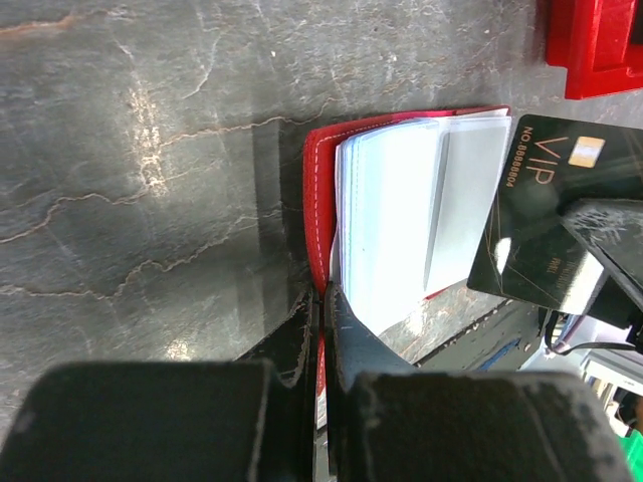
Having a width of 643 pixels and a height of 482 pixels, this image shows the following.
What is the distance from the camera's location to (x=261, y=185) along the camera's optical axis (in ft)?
0.442

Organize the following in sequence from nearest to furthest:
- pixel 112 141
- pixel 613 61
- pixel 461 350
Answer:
pixel 112 141, pixel 613 61, pixel 461 350

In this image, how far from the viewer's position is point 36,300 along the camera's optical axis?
0.100 meters

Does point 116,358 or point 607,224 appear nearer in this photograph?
point 116,358

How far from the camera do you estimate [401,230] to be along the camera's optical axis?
16.1 cm

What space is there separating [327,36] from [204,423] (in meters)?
0.132

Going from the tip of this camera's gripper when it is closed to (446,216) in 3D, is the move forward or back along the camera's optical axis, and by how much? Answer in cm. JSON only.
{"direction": "forward", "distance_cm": 3.8}

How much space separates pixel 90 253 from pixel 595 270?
18.9 centimetres

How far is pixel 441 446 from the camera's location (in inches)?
1.17

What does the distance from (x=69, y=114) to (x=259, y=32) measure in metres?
0.057

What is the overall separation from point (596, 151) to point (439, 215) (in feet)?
0.211

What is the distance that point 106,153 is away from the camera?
100 mm

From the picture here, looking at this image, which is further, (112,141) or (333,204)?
(333,204)

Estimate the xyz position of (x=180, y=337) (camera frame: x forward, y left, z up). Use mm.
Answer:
(133, 50, -32)

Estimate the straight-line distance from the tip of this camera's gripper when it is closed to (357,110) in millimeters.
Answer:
72

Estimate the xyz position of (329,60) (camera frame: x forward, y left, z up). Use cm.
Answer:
(13.6, -0.1, 6.3)

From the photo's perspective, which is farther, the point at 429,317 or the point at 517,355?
the point at 517,355

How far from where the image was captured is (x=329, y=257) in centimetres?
14.0

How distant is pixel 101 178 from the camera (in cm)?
10.1

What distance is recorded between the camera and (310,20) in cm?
12.6

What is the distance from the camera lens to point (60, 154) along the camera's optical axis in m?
0.093

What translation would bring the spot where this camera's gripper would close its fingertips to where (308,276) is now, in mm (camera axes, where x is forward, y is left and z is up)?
(17, 6, 5)

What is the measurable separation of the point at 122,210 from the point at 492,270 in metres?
0.153

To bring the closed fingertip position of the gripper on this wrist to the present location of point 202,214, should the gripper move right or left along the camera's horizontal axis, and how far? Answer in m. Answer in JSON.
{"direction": "left", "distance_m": 0.037}

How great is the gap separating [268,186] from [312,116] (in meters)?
0.029

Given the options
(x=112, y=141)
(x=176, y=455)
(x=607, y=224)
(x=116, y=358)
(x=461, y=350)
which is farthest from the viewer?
(x=461, y=350)

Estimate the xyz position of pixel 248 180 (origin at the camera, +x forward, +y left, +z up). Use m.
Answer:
(0.131, 0.026, 0.021)
